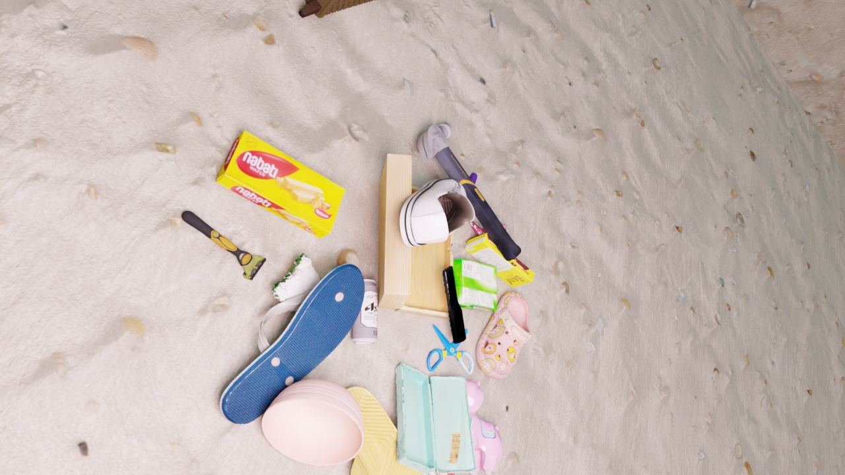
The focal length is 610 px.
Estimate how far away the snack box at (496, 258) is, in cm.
125.0
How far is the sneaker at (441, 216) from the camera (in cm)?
104.3
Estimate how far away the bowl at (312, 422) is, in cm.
90.5
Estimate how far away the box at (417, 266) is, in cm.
110.8
